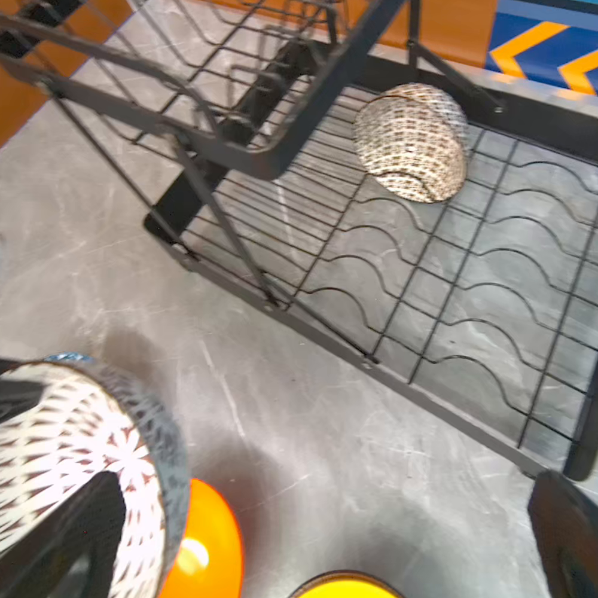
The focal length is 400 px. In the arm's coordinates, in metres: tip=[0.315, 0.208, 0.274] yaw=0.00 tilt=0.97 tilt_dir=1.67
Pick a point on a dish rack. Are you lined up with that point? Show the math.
Dish rack: pixel (475, 296)
Spot straight below the gripper: (384, 500)
Error right in the picture: about 0.093 m
Error up in the picture: about 0.155 m
Picture right, in the arm's axes = (cos(yaw), sin(yaw)) = (cos(0.00), sin(0.00)) = (1.000, 0.000)
Picture up, in the arm's axes = (-sin(yaw), cos(yaw)) = (0.000, 1.000)
Move = error right * picture right + error up * picture up = 0.093 * (1.000, 0.000) + 0.155 * (0.000, 1.000) = (0.093, 0.155) m
New position = tip + move = (0.315, 0.208) + (0.093, 0.155) = (0.408, 0.363) m
Distance to move = sqrt(0.093^2 + 0.155^2) = 0.181 m
Lined up (within 0.02 m)? 0.181 >= 0.02, so no
